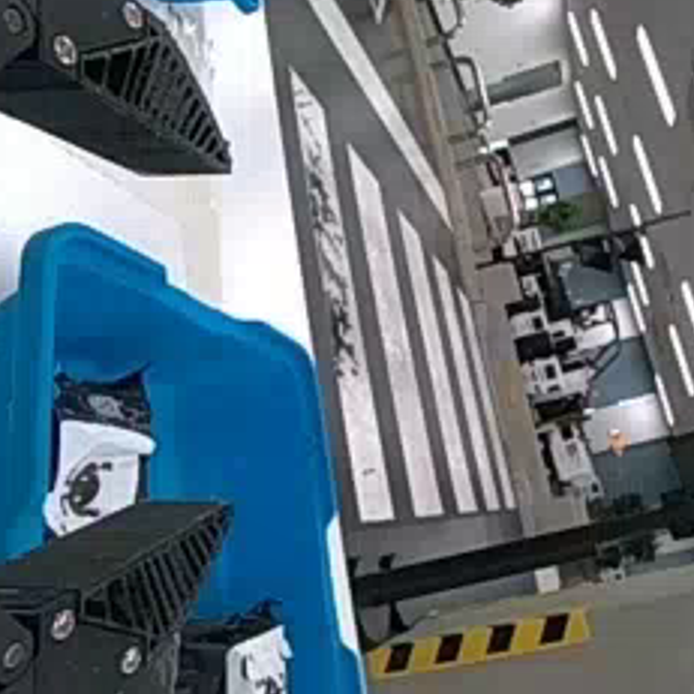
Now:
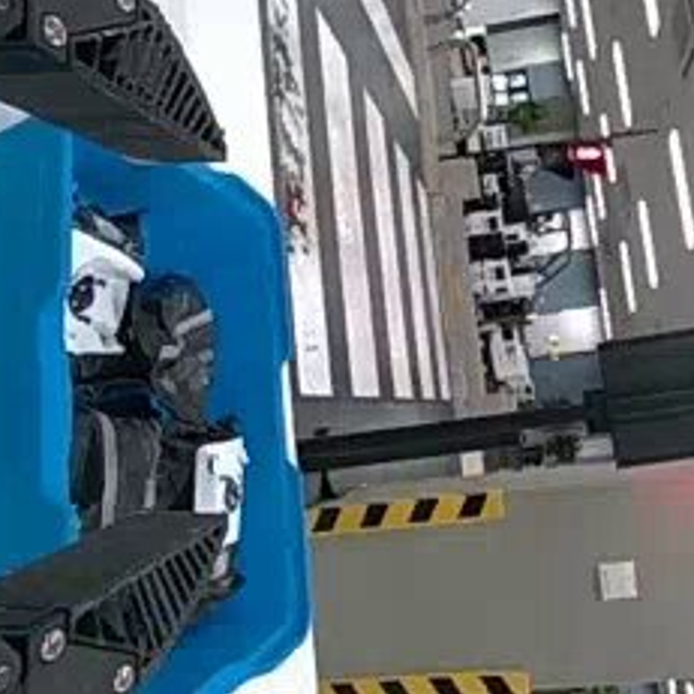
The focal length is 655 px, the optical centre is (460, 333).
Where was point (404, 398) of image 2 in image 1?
[468, 512]
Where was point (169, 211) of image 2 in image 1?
[183, 368]
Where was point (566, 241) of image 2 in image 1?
[613, 332]
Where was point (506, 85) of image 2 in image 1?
[533, 190]
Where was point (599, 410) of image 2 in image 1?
[680, 511]
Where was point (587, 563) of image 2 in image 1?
[689, 682]
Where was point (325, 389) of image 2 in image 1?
[387, 512]
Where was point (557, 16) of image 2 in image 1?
[574, 121]
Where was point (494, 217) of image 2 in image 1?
[537, 317]
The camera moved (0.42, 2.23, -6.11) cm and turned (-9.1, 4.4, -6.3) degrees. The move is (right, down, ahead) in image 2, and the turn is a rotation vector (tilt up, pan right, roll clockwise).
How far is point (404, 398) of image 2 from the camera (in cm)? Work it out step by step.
Match in image 1: (468, 512)
Lens distortion: small
Corrected for the turn = (468, 512) rotated by (9.1, -4.4, 6.3) degrees = (405, 402)
Disparity in y = 402 − 398 = 4 px, too small to triangulate
Estimated depth ≈ 465.0 cm
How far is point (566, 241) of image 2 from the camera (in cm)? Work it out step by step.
Match in image 1: (613, 332)
Lens distortion: small
Corrected for the turn = (613, 332) rotated by (9.1, -4.4, 6.3) degrees = (567, 242)
Disparity in x = 567 − 566 = 1 px, too small to triangulate
Estimated depth ≈ 838.2 cm
